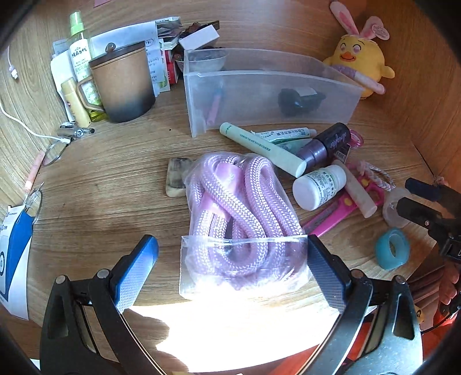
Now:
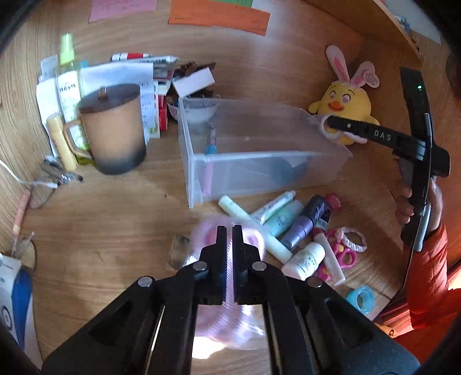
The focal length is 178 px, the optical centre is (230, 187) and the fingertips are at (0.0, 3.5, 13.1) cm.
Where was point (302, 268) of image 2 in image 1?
[318, 184]
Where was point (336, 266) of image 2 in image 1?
[362, 193]
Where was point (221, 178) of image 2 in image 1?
[225, 105]
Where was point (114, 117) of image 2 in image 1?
[120, 64]
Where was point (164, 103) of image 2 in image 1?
[172, 59]
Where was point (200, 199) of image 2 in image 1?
[203, 128]
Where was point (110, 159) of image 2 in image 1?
[118, 104]
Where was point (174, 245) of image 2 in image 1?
[171, 166]
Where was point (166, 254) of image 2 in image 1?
[164, 177]
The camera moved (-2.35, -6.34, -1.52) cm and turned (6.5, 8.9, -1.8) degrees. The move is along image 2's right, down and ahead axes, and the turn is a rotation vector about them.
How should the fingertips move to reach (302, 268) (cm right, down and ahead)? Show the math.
Match in image 1: (318, 184)
Lens distortion: too large to triangulate
Estimated depth ≈ 14.8 cm
Right of the camera ≈ 7.0 cm
Down from the camera ≈ 7.8 cm
Offset = (right, down, depth) − fingertips = (7.0, 7.8, 14.8) − (0.0, 3.5, 13.1) = (7.0, 4.3, 1.7) cm
Between the fingers? no
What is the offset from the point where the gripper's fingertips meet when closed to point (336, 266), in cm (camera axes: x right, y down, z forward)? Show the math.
Match in image 1: (362, 193)
Lens distortion: too large to triangulate
Estimated depth ≈ 15.8 cm
Right of the camera ≈ 11.8 cm
Down from the camera ≈ 8.8 cm
Offset = (right, down, depth) − fingertips = (11.8, 8.8, 15.8) − (0.0, 3.5, 13.1) = (11.8, 5.3, 2.7) cm
Between the fingers? no
